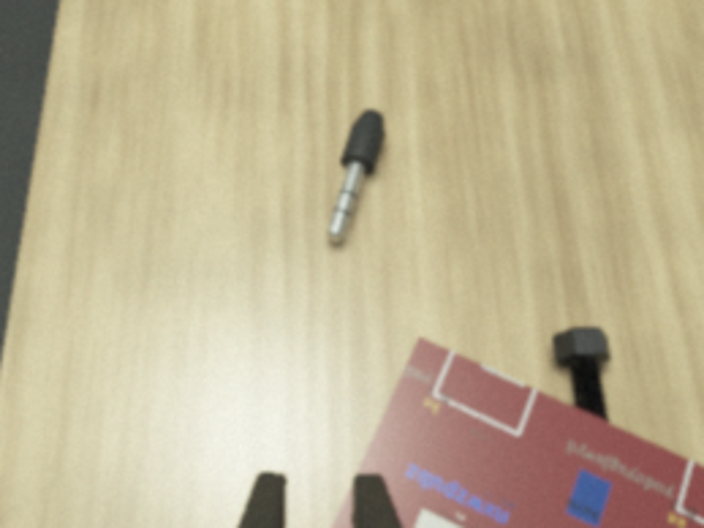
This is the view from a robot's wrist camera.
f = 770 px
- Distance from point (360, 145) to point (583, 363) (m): 0.103
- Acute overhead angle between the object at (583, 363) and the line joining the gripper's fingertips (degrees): 88
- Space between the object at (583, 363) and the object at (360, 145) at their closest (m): 0.075
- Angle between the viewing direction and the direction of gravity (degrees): 24
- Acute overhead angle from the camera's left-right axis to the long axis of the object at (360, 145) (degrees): 74
